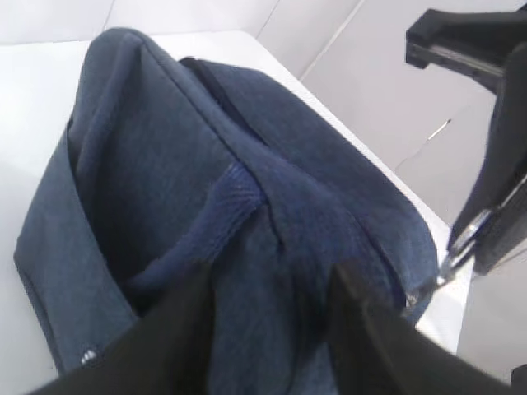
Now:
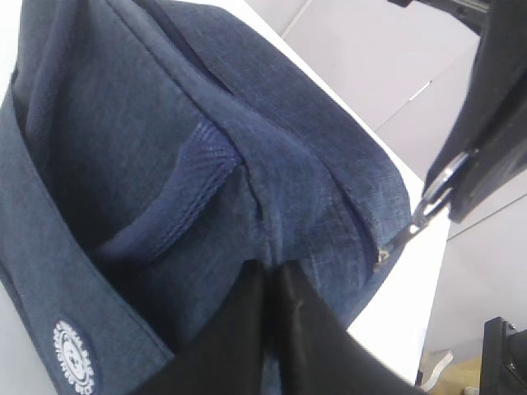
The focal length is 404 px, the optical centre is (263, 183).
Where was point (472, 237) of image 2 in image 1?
[496, 280]
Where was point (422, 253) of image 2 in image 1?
[446, 296]
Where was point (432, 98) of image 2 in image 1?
[450, 138]
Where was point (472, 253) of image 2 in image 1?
[497, 297]
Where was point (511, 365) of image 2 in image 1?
out of view
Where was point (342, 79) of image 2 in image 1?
[359, 119]
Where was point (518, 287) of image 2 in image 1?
out of view
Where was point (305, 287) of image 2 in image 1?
on the gripper
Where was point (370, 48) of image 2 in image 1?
[387, 90]
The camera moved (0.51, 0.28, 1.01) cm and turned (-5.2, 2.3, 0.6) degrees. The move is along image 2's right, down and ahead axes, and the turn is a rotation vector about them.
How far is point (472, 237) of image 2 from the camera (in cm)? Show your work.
In image 1: (496, 280)
Lens distortion: small
With the camera's turn undone = (496, 280) rotated by (5.2, -2.3, -0.6) degrees = (472, 238)
Disparity in y = 238 - 237 = 1 px, too small to triangulate
Depth ~ 121.2 cm
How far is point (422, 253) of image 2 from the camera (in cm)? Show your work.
In image 1: (446, 296)
Lens distortion: small
With the camera's turn undone = (446, 296) rotated by (5.2, -2.3, -0.6) degrees = (424, 254)
Disparity in x = 424 - 422 = 2 px, too small to triangulate
Depth ~ 59.5 cm
